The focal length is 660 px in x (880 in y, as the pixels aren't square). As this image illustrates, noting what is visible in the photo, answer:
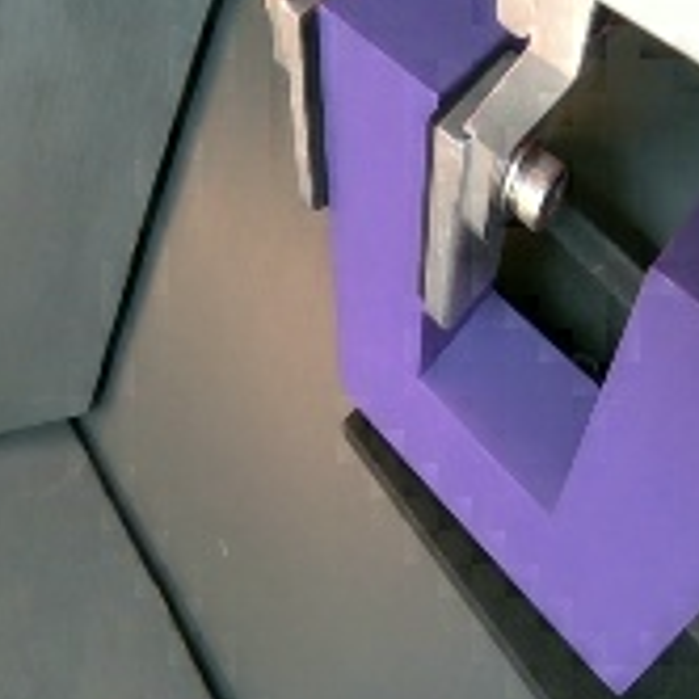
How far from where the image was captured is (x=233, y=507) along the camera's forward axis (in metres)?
0.299

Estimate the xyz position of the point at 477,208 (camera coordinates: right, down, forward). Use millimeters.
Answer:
(22, -18, 114)

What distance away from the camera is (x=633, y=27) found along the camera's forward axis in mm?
186

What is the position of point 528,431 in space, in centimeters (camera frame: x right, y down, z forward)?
(4.3, 1.5, 15.6)

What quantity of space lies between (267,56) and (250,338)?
0.088 metres

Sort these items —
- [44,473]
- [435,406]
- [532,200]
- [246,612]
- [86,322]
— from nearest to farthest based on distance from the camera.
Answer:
[532,200] < [435,406] < [246,612] < [86,322] < [44,473]

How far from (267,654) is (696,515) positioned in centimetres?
21.9

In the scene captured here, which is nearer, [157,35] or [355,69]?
[355,69]

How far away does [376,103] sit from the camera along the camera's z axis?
0.406 ft

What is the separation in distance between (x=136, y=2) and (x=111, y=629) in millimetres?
219

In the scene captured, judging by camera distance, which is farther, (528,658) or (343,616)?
(343,616)

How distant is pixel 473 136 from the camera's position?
0.348ft

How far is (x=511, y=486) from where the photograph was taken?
6.03 inches

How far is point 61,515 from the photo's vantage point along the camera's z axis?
34.7 centimetres

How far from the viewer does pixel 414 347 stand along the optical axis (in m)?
0.157

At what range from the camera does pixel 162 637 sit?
12.47 inches

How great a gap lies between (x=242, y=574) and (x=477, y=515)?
0.156m

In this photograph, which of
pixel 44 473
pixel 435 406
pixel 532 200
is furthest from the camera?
pixel 44 473

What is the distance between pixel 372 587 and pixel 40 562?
0.621 feet

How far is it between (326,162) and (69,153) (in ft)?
0.650

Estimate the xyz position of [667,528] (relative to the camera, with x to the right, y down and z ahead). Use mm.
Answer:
(58, 25, 118)

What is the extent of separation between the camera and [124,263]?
0.320 m

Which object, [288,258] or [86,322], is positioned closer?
[288,258]
